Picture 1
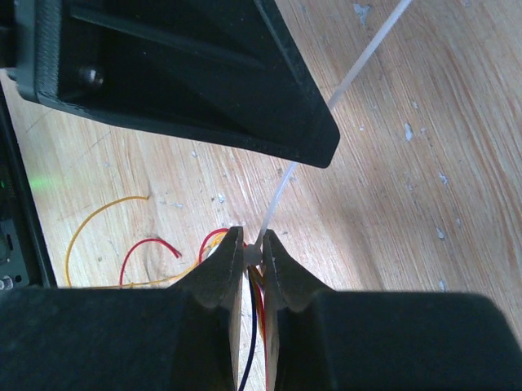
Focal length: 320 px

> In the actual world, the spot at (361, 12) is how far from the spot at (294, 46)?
Around 4.0 inches, point to point.
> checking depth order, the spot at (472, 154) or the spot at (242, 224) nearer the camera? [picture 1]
That's the spot at (472, 154).
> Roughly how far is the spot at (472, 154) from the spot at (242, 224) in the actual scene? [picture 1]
It's about 5.0 inches.
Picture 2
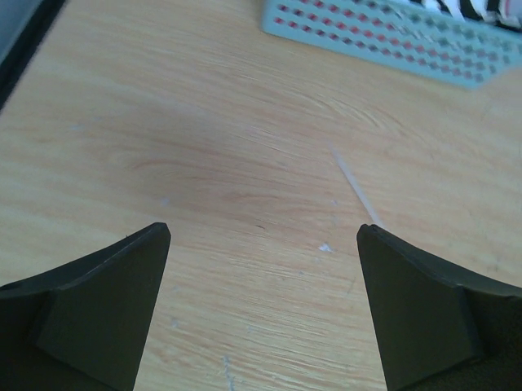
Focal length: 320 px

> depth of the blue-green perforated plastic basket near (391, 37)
The depth is 12.4 inches.
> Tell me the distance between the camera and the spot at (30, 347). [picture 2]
It's about 2.5 inches away.
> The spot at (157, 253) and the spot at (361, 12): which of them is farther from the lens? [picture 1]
The spot at (157, 253) is more distant.
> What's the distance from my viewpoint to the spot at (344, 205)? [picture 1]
Looks like 6.8 inches.
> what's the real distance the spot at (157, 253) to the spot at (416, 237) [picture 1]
Straight line: 6.8 inches.
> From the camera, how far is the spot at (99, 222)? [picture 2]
About 9.6 inches from the camera.
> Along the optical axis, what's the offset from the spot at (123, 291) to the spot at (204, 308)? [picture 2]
I'd say 5.5 inches.
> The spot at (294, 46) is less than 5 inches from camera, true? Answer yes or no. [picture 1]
yes
